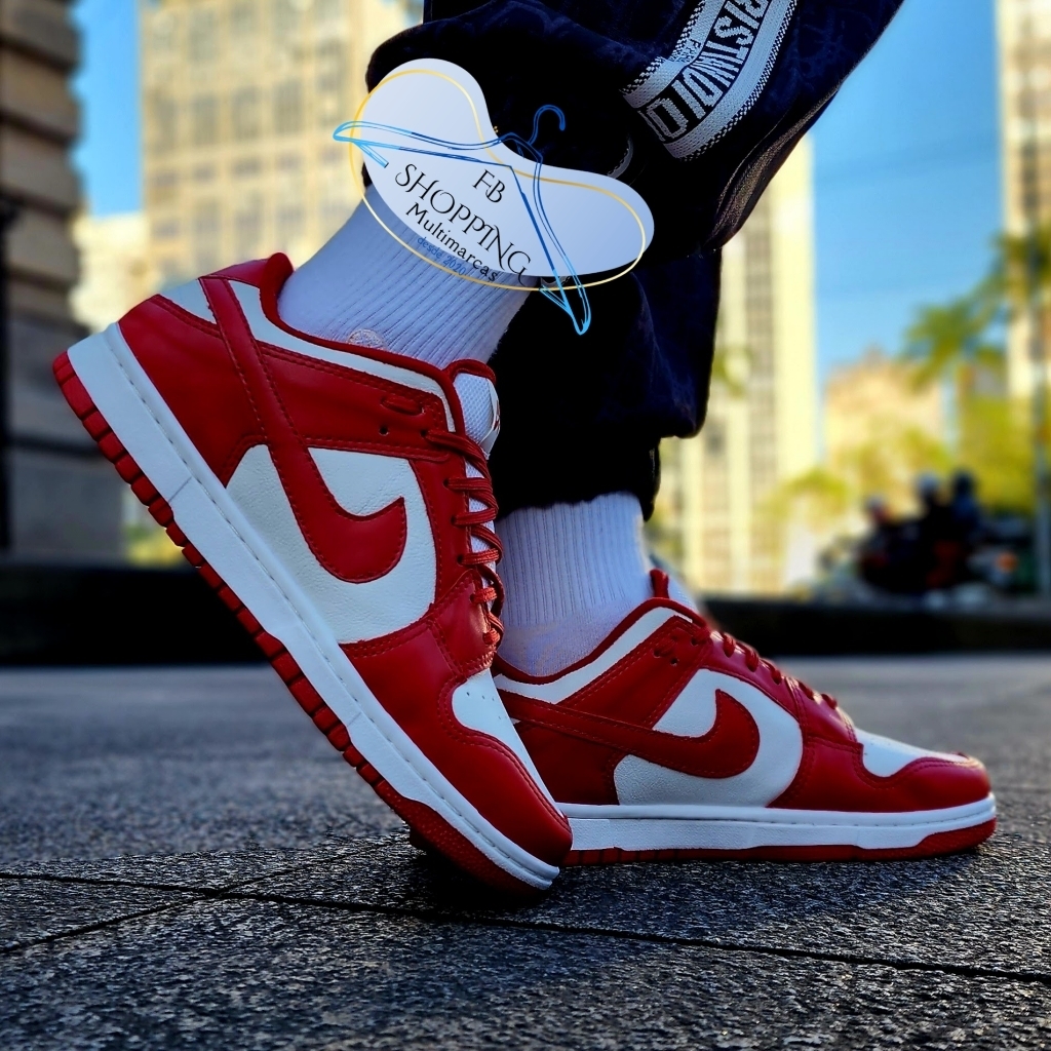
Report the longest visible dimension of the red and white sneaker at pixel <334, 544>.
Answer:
281 millimetres
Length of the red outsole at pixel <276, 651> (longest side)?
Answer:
269 millimetres
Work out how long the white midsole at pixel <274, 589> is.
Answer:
281 millimetres
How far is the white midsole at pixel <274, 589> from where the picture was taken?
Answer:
791 millimetres
